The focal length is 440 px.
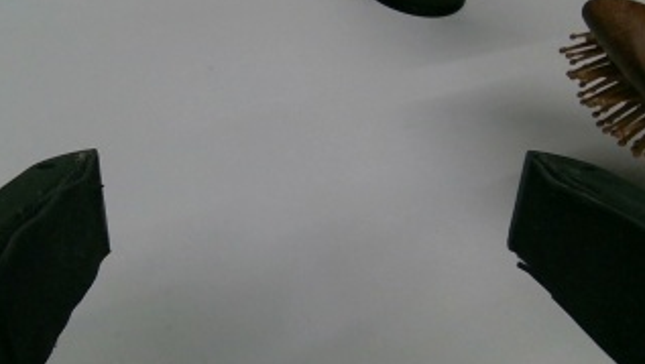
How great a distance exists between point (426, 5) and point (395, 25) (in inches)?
1.10

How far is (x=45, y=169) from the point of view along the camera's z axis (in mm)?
78

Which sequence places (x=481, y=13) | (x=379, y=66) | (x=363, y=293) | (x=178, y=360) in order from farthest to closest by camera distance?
1. (x=481, y=13)
2. (x=379, y=66)
3. (x=363, y=293)
4. (x=178, y=360)

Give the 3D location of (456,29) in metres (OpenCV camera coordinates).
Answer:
(0.093, -0.107, 0.315)

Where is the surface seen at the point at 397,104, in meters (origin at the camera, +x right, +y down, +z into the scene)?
(0.042, -0.044, 0.254)

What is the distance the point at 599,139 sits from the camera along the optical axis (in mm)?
273

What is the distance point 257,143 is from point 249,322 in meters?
0.088

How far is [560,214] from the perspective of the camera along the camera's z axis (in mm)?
83

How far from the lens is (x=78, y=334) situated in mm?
146

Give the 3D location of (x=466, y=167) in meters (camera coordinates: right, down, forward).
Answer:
(0.074, -0.008, 0.235)

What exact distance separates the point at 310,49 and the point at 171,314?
17.6cm

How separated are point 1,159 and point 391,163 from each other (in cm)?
18.0

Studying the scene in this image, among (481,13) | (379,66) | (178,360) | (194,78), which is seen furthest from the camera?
(481,13)

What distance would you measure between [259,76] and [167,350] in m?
0.152

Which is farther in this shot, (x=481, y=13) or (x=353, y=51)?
(x=481, y=13)

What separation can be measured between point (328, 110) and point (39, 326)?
190 millimetres

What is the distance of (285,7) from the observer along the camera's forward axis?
0.290 m

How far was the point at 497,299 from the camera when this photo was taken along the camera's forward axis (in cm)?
19.3

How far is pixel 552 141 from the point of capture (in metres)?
0.263

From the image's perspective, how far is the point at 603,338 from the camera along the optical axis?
78mm

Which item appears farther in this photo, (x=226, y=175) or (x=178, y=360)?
(x=226, y=175)

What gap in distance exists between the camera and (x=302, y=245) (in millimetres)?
187
